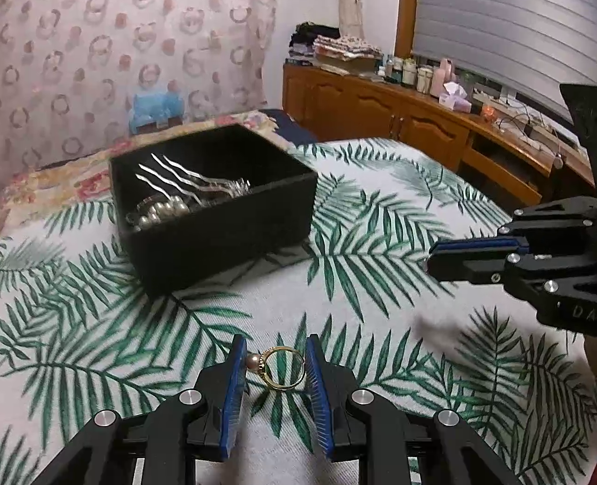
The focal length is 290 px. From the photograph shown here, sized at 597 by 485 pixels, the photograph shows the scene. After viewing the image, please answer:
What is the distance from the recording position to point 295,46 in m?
1.81

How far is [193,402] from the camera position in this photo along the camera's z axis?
0.07m

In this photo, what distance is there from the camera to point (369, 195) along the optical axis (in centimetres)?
28.5

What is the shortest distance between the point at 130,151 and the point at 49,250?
12.0 centimetres

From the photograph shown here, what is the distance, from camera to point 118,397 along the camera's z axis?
11.4 cm

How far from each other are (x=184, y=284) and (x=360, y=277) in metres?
0.12

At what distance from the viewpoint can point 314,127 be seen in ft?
6.32

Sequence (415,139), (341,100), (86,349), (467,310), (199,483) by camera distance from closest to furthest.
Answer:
(199,483)
(86,349)
(467,310)
(415,139)
(341,100)

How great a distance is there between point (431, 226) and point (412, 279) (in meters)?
0.08

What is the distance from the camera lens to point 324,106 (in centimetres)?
175.7

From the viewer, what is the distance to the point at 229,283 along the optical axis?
0.602 feet

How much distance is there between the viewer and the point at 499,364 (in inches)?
5.87

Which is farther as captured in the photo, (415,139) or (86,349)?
(415,139)

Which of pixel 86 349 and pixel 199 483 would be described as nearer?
pixel 199 483

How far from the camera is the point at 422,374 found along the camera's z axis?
0.474 feet

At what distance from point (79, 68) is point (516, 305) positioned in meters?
2.17

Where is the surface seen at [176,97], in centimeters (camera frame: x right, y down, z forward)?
(-81.1, -103.0, 166.5)

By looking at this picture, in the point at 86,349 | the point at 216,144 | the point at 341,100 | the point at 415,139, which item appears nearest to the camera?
the point at 86,349

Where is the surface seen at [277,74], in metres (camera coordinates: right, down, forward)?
(-0.137, -1.333, 1.979)

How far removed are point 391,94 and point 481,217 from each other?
4.192 ft

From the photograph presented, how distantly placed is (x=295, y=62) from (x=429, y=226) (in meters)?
2.11

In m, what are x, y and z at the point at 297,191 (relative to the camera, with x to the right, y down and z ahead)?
(-0.001, -0.033, 0.185)

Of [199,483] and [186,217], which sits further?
[186,217]
